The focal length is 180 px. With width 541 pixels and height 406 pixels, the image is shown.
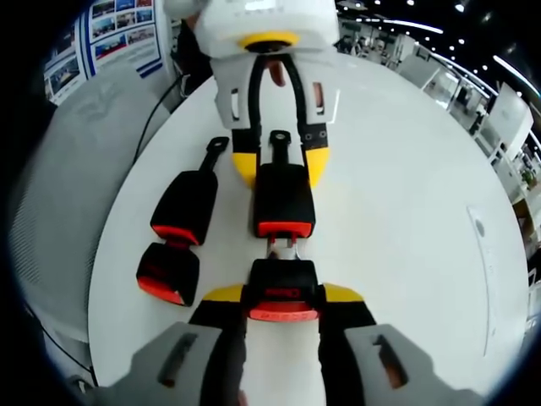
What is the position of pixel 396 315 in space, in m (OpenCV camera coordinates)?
(0.109, 0.099, 0.112)

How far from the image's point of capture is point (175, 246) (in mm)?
129

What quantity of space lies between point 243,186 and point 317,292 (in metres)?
0.127

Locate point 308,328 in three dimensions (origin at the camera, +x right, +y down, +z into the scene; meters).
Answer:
(0.025, 0.094, 0.114)

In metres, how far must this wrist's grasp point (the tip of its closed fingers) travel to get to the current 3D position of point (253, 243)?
0.047

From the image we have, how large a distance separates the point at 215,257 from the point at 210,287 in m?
0.026

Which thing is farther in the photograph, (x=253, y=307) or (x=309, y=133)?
(x=309, y=133)

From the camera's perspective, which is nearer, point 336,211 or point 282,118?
point 336,211

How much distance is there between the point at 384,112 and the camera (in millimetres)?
320

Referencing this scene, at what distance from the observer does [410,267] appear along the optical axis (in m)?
0.136

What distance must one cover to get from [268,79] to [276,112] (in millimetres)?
209

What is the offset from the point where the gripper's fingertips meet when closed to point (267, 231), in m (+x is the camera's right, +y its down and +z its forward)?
(-0.011, -0.042, 0.018)

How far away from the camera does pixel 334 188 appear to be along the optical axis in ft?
0.614

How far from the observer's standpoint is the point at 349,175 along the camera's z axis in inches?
7.82

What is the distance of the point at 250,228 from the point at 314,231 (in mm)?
58

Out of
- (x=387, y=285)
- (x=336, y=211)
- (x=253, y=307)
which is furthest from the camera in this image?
(x=336, y=211)

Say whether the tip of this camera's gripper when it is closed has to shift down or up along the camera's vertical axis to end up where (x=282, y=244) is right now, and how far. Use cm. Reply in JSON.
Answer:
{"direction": "up", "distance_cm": 3.2}

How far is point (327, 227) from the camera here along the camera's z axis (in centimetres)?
16.2

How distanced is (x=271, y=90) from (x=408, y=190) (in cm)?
33.3

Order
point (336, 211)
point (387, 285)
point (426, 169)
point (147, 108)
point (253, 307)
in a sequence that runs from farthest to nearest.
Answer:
point (147, 108)
point (426, 169)
point (336, 211)
point (387, 285)
point (253, 307)

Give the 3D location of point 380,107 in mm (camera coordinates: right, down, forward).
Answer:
(256, -242, 333)

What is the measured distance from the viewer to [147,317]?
10.7 cm

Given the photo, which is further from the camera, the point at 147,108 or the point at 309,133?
the point at 147,108

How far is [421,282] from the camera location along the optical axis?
0.127 metres

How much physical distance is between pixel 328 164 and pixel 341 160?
0.070ft

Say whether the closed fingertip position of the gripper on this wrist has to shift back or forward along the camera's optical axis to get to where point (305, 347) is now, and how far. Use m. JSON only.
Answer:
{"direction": "back", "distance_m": 0.020}

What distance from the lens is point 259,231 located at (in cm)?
14.4
